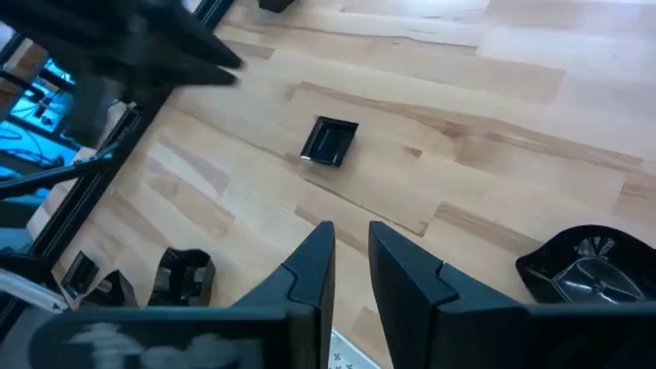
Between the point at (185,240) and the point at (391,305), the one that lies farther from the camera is the point at (185,240).
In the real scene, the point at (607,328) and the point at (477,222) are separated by 30.7 cm, point to point.
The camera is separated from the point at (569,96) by 32.4 cm.
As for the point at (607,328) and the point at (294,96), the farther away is the point at (294,96).
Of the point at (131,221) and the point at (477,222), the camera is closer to the point at (477,222).
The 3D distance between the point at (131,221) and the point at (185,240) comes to 14.5 cm.
